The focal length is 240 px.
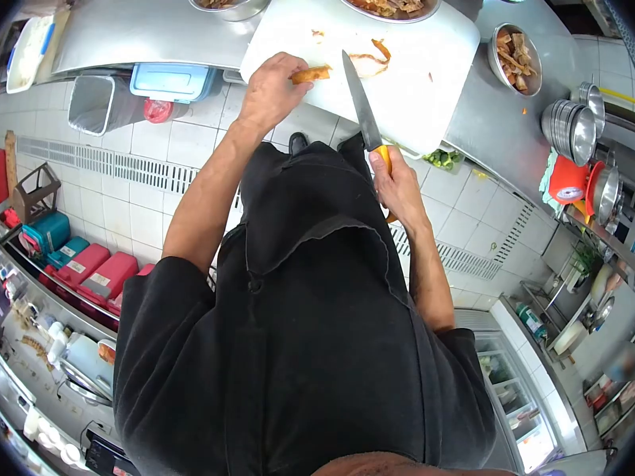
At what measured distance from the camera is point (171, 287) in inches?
9.47

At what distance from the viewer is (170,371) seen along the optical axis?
0.146 meters

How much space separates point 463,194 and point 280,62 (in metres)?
1.523

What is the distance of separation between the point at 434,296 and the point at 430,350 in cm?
15.5

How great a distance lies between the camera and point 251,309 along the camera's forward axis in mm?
209

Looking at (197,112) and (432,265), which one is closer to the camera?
(432,265)

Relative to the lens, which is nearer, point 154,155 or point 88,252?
point 154,155

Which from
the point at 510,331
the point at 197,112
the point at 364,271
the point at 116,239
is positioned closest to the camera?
the point at 364,271

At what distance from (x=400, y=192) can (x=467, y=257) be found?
1.740 m

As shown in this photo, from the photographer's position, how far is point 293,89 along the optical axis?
0.311 meters

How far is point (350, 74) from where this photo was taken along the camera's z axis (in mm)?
340

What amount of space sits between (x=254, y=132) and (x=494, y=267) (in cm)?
231.6

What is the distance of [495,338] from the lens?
1792 millimetres

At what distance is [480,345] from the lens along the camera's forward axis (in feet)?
6.700

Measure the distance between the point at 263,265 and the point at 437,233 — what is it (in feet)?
5.239

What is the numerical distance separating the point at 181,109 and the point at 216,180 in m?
1.126

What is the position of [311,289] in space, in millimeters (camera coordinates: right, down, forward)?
(-7, 52, 245)

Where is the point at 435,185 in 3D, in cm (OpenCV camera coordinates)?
(72.4, -32.4, 135.0)

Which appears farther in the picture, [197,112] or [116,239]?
[116,239]

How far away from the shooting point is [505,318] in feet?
6.117

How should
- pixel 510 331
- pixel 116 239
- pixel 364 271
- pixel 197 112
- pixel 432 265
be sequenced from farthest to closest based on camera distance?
pixel 510 331, pixel 116 239, pixel 197 112, pixel 432 265, pixel 364 271

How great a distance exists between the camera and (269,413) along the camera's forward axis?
5.36 inches

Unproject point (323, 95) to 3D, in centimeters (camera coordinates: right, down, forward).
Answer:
(1.0, -24.3, 36.7)
